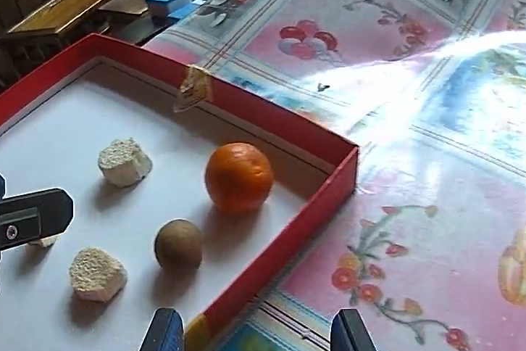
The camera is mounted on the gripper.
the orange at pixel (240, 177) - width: 3.3 cm
